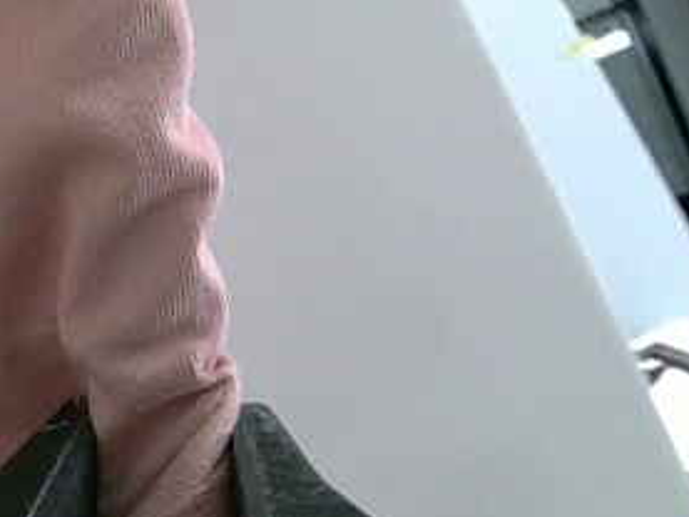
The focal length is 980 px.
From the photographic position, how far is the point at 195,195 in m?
0.123

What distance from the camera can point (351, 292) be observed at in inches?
30.80

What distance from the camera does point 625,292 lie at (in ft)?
6.698

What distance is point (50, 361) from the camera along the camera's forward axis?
13.9 cm

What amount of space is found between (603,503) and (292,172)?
0.363 metres

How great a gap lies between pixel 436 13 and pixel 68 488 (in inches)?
27.82

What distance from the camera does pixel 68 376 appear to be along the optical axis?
13.9 cm

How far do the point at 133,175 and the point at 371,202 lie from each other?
2.171 feet

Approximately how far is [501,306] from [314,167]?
0.600 feet

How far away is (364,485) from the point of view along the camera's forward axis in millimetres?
794

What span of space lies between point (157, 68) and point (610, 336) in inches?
28.15

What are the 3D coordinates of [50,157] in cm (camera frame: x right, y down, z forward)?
(-3.8, -1.3, 12.4)

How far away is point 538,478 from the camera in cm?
80.0

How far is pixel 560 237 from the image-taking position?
0.788 m

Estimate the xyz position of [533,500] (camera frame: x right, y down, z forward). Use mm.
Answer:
(150, 196, 801)

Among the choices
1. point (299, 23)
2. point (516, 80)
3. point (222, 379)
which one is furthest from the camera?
point (516, 80)

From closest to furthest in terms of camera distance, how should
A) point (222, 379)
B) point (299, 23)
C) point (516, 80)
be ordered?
1. point (222, 379)
2. point (299, 23)
3. point (516, 80)

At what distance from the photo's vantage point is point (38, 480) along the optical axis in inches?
3.98

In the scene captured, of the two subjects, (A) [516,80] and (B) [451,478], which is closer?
(B) [451,478]

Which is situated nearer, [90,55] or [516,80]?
[90,55]

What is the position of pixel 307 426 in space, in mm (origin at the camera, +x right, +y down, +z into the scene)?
(-31, 136, 789)

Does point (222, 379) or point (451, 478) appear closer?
point (222, 379)

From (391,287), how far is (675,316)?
1.424m
